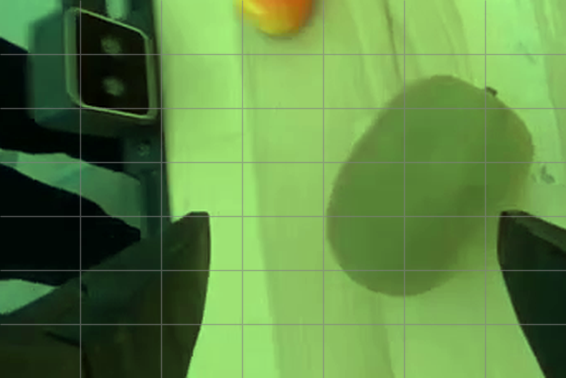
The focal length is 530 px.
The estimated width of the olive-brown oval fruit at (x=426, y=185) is 0.04 metres.
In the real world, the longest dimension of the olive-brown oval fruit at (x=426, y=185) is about 0.07 metres.
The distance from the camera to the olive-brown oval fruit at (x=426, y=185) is 0.15 metres.
